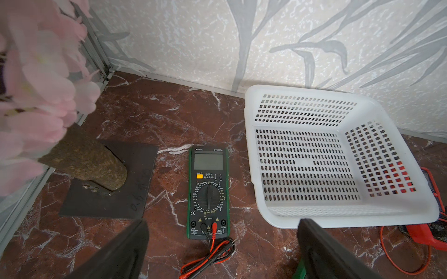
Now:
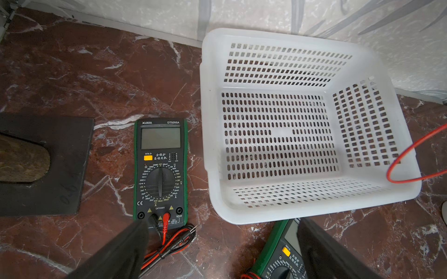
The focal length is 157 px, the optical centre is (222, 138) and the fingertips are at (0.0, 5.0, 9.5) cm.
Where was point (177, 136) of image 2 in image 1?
[221, 161]
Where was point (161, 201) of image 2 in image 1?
[209, 213]
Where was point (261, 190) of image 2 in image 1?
[293, 210]
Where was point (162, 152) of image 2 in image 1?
[210, 172]
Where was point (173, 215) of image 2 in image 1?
[218, 225]
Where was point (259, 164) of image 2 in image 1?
[286, 189]
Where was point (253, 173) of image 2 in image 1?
[282, 196]
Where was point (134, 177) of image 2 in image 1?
[187, 192]
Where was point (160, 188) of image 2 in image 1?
[209, 201]
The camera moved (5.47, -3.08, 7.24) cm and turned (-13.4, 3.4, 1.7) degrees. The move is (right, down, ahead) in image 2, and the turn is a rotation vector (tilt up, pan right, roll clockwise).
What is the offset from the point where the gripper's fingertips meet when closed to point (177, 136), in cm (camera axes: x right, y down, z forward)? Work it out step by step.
In image 1: (221, 161)
Lens distortion: small
Without the rotation = (221, 161) rotated by (13.4, -3.4, -1.7) degrees = (212, 124)
Shift in x = 212 - 177 = 35 px
Pixels from centre = 212 - 222 = -10 px
Depth = (focal length · move right - pixels from centre · move ahead) / shift = (157 · 5.47 - (-10) · 7.24) / 35 = (858.79 - (-72.4)) / 35 = 931.19 / 35 = 26.6 cm
Right of the camera = (x - centre x) · depth / focal length = (177 - 222) · 26.6 / 157 = -7.6 cm
Down from the camera = (y - centre y) · depth / focal length = (136 - 138) · 26.6 / 157 = -0.3 cm
Offset = (right, down, depth) - fingertips = (-7.6, -0.3, 26.6) - (0.0, 5.0, 9.5) = (-7.6, -5.3, 17.1) cm
Between the fingers? no
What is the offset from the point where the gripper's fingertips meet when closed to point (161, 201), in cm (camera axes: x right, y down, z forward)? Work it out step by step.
In image 1: (209, 213)
Lens distortion: small
Without the rotation = (209, 213) rotated by (13.4, -3.4, -1.7) degrees = (202, 173)
Shift in x = 202 - 161 = 41 px
Pixels from centre = 202 - 222 = -20 px
Depth = (focal length · move right - pixels from centre · move ahead) / shift = (157 · 5.47 - (-20) · 7.24) / 41 = (858.79 - (-144.8)) / 41 = 1003.59 / 41 = 24.5 cm
Right of the camera ≈ -9.5 cm
Down from the camera ≈ 9.2 cm
Offset = (right, down, depth) - fingertips = (-9.5, 9.2, 24.5) - (0.0, 5.0, 9.5) = (-9.5, 4.2, 15.0) cm
Between the fingers? no
